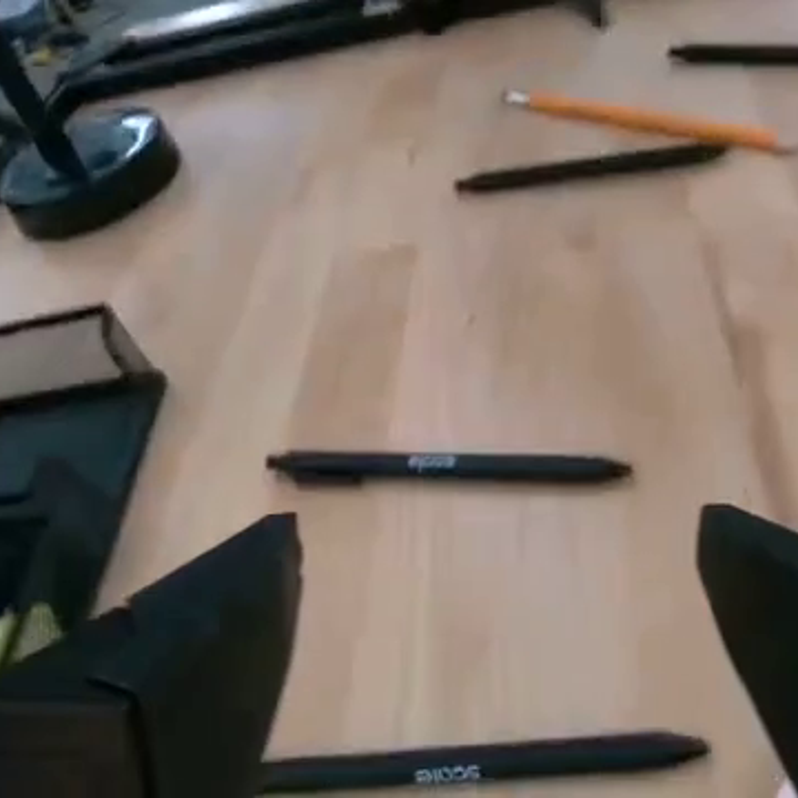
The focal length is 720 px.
Numbering the items starting from the image's right edge, which gets number 1, the black pen at pixel <313, 466> or the orange pencil at pixel <592, 111>?
Answer: The orange pencil.
If you swept your gaze across the photo from one side edge to the other, which edge, right or left, should you start from to reach the orange pencil at pixel <592, 111> as late as possible?
Answer: Left.
Relative to the black pen at pixel <313, 466>, is a rightward gripper move in the camera view a move away from or toward it?
Answer: Away from.
First claim: the black pen at pixel <313, 466> is nearer the camera than the orange pencil at pixel <592, 111>. Second claim: the orange pencil at pixel <592, 111> is nearer the camera than the black pen at pixel <313, 466>. Which is true, the second claim or the first claim?
Answer: The first claim.
Of the statements the black pen at pixel <313, 466> is nearer or the orange pencil at pixel <592, 111> is nearer, regarding closeness to the lens, which one is an error?
Answer: The orange pencil is nearer.
